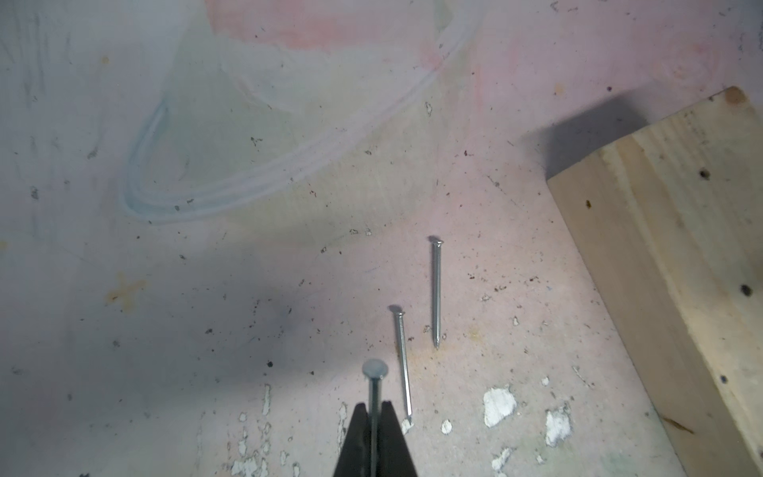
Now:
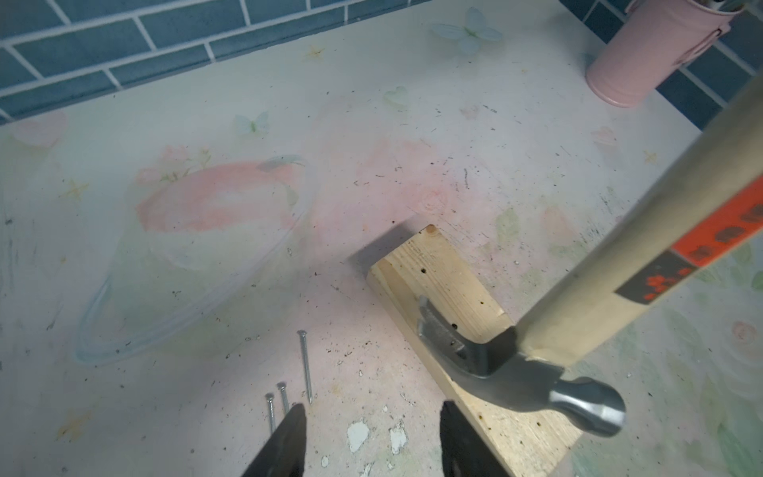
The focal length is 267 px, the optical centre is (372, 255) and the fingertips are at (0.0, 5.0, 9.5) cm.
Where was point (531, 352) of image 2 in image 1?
out of view
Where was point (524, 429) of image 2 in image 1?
out of view
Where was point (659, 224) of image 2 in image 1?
out of view
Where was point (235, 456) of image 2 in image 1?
[325, 386]
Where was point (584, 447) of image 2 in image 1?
out of view
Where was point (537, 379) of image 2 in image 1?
out of view
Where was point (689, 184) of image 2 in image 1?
out of view
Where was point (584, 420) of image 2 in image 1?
out of view
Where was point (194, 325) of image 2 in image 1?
[280, 194]
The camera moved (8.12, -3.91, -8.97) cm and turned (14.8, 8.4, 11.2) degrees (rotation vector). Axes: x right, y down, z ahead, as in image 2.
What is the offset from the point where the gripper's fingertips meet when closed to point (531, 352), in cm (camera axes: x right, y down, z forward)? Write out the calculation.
Same point in image 1: out of view, so can't triangulate
Estimated depth ≈ 13.3 cm
Right of the camera ≈ 7.9 cm
Down from the camera ≈ 4.5 cm
Offset = (right, down, depth) − fingertips = (7.9, 4.5, 13.3) − (0.0, 5.0, 9.5) = (7.9, -0.5, 3.8) cm
Would the fingertips close on that exact spot? no
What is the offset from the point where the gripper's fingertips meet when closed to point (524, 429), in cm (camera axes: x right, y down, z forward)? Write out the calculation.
Same point in image 1: out of view, so can't triangulate
Estimated depth ≈ 20.6 cm
Right of the camera ≈ 11.7 cm
Down from the camera ≈ 12.6 cm
Offset = (right, down, depth) − fingertips = (11.7, 12.6, 20.6) − (0.0, 5.0, 9.5) = (11.7, 7.6, 11.1) cm
Would the fingertips close on that exact spot? no
